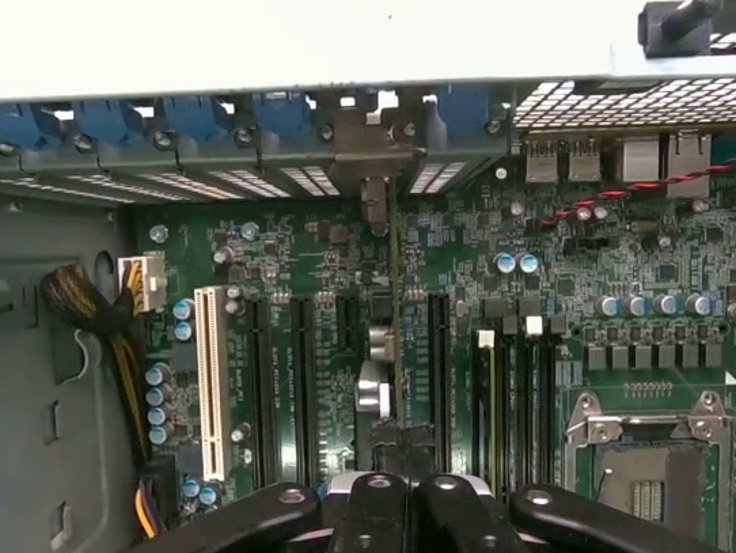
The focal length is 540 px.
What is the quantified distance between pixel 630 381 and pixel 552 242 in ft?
0.24

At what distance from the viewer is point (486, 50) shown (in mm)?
90

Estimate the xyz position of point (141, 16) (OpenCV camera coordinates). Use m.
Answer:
(-0.038, -0.044, 0.090)

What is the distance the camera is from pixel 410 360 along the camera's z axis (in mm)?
243

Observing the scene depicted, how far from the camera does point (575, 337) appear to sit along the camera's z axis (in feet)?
0.80

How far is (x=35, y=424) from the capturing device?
182mm

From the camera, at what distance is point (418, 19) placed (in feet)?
0.29

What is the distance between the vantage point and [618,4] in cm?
9.0

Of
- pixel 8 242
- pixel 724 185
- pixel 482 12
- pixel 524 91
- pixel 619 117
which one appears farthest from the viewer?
pixel 724 185

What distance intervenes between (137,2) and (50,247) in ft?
0.43

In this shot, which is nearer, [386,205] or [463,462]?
[386,205]

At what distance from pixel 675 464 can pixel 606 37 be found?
0.22 meters

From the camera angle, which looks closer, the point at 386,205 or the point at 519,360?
the point at 386,205

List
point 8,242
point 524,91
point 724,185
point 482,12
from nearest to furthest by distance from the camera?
point 482,12
point 524,91
point 8,242
point 724,185

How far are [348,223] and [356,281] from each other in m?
0.03

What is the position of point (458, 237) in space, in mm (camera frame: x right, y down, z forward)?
(41, -18, 242)

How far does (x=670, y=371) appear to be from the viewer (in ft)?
0.80

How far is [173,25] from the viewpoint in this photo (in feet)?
0.29

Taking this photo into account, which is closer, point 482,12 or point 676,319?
point 482,12

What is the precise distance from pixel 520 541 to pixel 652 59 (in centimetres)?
8.4

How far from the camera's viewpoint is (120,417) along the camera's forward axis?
23.8 cm

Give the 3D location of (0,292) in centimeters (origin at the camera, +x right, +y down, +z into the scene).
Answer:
(-11.6, 0.5, 16.7)

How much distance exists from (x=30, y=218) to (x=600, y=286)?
0.754ft
